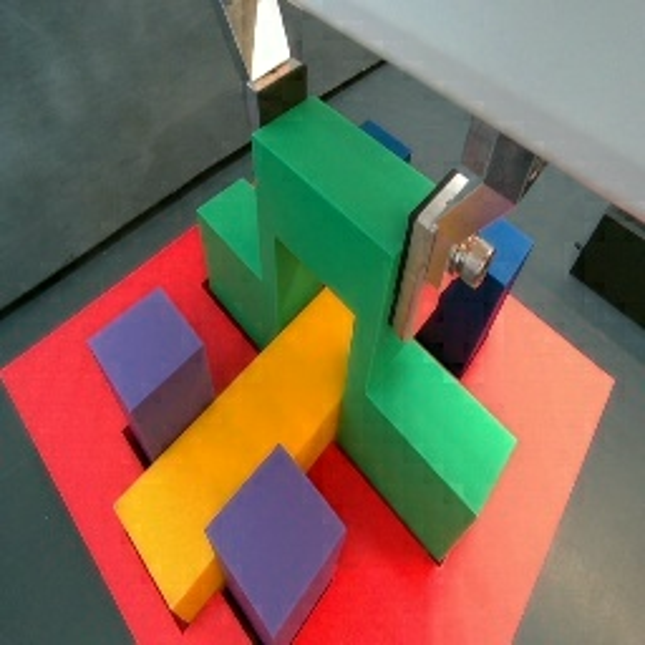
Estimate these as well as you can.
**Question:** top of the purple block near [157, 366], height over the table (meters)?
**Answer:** 0.108

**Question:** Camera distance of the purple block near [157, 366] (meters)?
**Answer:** 0.138

